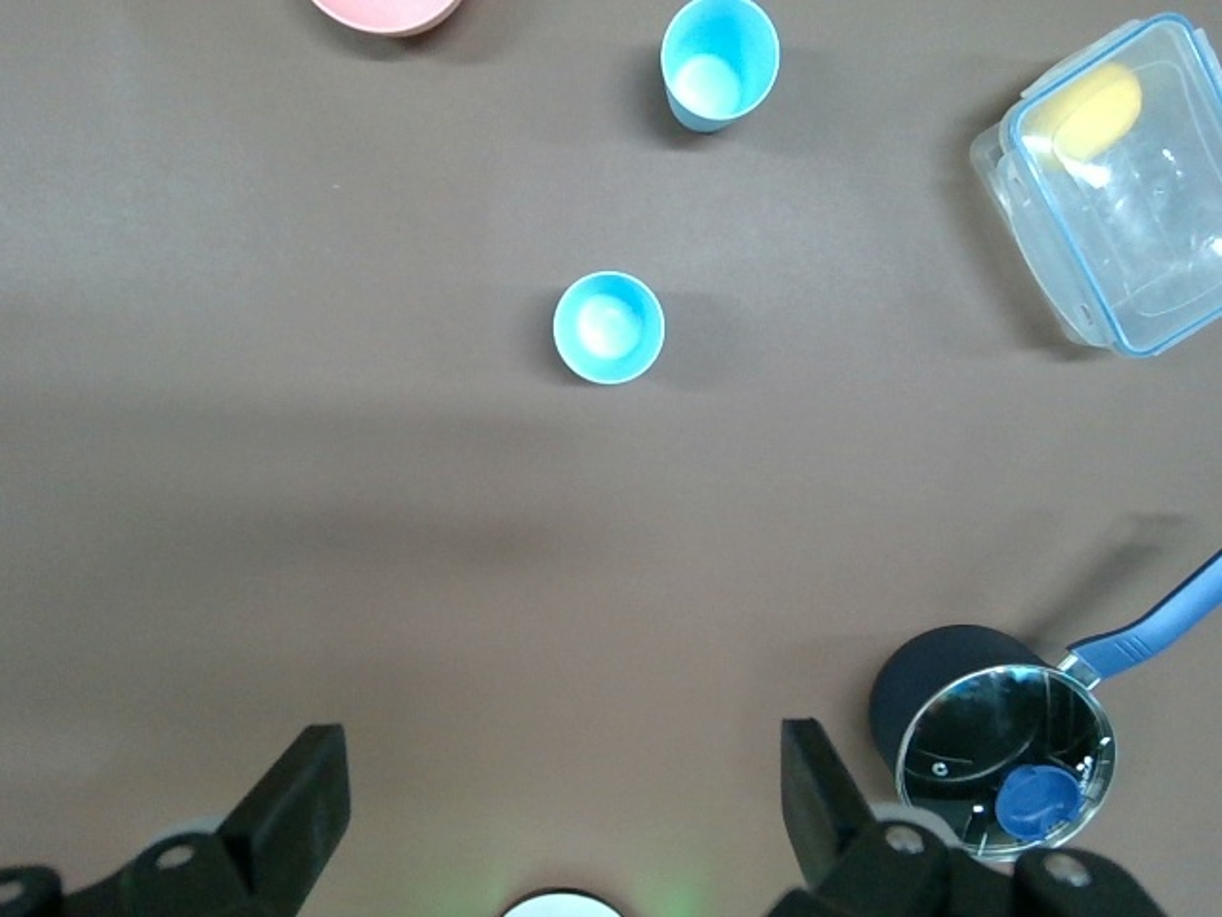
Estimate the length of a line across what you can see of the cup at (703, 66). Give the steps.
Physical size ~ 8.3 cm
Opposite edges: (661, 66), (778, 66)
Size in pixels = 778 - 661 = 117 px
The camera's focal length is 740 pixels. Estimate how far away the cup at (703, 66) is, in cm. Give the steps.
Distance = focal length * physical size / size in pixels = 740 * 8.3 / 117 = 52.5 cm
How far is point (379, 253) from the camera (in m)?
0.584
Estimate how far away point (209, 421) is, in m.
0.609
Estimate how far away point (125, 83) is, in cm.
56.0
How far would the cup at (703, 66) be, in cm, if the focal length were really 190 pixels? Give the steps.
Distance = focal length * physical size / size in pixels = 190 * 8.3 / 117 = 13.5 cm
